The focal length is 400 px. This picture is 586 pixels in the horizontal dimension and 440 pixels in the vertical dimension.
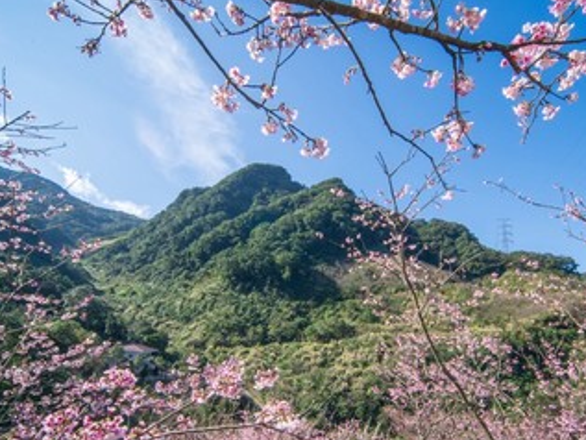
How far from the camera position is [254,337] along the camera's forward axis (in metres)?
41.1

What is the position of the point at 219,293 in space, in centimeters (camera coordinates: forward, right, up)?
(5103, -889, -965)

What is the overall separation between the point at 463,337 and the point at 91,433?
23.9 feet

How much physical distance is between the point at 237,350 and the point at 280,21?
1497 inches

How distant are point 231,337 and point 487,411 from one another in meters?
32.6

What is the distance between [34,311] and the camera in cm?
1075

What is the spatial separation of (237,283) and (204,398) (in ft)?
161

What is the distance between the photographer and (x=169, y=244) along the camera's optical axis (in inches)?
2796

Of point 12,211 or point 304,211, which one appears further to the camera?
point 304,211

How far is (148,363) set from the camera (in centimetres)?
2869

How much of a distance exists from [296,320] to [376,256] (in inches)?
1471

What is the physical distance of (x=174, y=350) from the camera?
39052 mm

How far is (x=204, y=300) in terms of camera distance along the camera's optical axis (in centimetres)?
5005

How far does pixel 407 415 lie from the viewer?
48.5ft

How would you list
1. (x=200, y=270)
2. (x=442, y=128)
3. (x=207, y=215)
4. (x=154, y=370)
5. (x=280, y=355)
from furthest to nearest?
(x=207, y=215)
(x=200, y=270)
(x=280, y=355)
(x=154, y=370)
(x=442, y=128)

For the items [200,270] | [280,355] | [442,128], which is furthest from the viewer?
[200,270]

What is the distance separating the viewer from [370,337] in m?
35.3

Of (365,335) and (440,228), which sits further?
(440,228)

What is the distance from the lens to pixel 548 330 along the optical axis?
85.9ft

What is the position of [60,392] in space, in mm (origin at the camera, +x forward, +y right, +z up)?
(10117, -5667, -4365)

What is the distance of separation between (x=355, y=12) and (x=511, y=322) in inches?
1396

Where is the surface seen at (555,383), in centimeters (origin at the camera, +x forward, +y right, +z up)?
(1048, 768, -480)

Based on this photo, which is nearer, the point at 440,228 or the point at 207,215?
the point at 440,228
